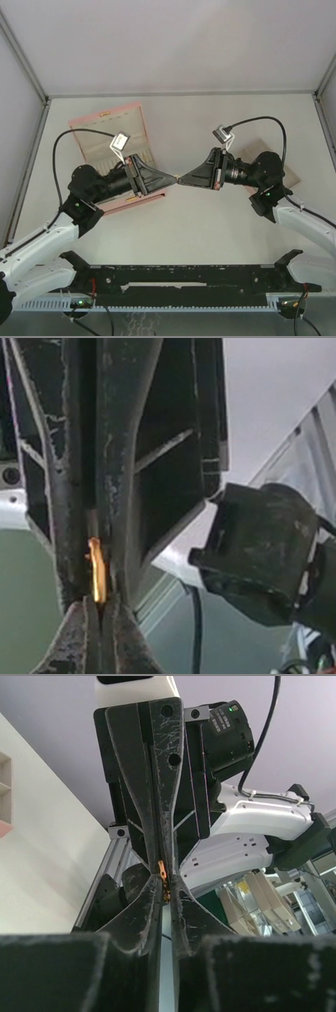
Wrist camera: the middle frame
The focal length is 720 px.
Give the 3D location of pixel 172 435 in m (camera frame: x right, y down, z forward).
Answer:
(0.001, -0.020, 0.210)

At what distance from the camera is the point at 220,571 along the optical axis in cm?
49.8

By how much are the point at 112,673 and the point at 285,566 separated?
0.406 meters

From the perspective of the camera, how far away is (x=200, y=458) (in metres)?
0.214

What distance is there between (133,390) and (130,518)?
0.031 m

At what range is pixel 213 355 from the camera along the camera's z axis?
21.6 cm

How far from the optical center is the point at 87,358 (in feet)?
0.585

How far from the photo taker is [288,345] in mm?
769

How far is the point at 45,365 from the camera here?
0.175m

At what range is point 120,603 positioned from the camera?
141mm

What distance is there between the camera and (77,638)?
0.385 ft

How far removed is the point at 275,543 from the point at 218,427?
293 millimetres

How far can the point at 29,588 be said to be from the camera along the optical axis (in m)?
1.065

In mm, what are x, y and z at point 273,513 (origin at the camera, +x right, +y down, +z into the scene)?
(72, 6, 508)

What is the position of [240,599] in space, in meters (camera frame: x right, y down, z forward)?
(0.050, 0.067, 0.515)
